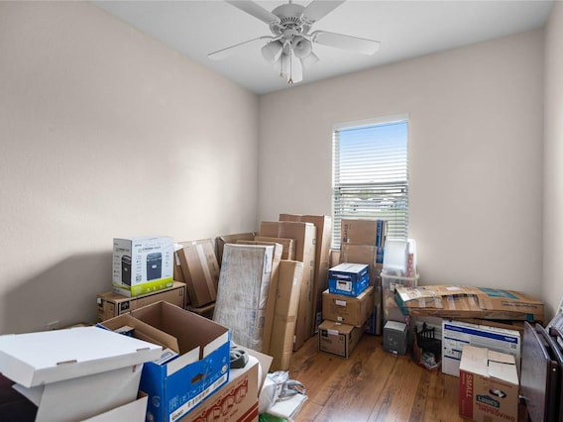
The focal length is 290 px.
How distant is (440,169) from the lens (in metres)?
2.93

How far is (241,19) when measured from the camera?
8.10 ft

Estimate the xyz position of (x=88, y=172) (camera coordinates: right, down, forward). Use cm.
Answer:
(-155, -31, 239)

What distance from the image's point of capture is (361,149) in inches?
135

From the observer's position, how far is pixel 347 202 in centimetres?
353

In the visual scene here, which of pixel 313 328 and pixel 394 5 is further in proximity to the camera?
pixel 313 328

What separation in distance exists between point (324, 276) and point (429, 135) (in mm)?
1933

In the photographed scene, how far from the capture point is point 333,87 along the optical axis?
11.7ft

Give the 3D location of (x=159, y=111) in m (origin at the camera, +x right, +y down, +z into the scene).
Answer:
(-1.21, -0.99, 2.90)

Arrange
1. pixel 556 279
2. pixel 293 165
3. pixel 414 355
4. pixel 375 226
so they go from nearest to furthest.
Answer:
pixel 556 279
pixel 414 355
pixel 375 226
pixel 293 165

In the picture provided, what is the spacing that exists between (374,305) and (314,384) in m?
1.17

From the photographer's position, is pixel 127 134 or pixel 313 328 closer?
pixel 127 134

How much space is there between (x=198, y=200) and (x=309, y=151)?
5.04 feet

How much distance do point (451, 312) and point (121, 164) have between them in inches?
124

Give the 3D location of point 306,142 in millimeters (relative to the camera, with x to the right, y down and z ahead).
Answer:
(342, -911, 3771)

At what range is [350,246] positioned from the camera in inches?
127

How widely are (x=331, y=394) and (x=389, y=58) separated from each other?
327 cm

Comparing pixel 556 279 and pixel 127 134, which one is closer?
pixel 556 279

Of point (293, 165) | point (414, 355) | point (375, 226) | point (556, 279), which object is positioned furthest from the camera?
point (293, 165)

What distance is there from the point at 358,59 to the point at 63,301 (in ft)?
11.6

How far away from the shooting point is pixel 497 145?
2.65m

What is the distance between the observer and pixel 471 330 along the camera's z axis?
89.1 inches

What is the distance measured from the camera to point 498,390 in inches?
69.1
